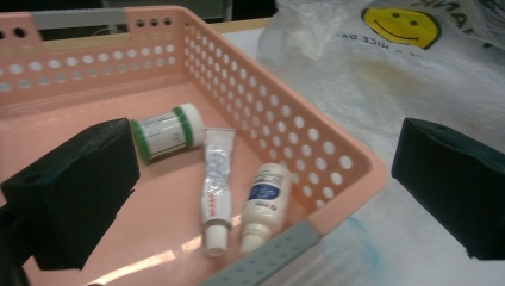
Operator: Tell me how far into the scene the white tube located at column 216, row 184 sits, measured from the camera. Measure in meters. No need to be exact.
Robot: The camera is 0.20 m from the white tube located at column 216, row 184.
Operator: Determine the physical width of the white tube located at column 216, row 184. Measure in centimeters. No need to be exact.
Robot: Probably around 2 cm.
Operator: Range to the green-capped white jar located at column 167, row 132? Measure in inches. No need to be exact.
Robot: 8 in or so.
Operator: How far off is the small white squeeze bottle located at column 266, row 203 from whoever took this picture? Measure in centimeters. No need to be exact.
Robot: That's 18 cm.
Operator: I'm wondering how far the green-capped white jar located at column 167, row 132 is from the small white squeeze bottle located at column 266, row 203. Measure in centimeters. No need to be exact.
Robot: I'd say 10 cm.
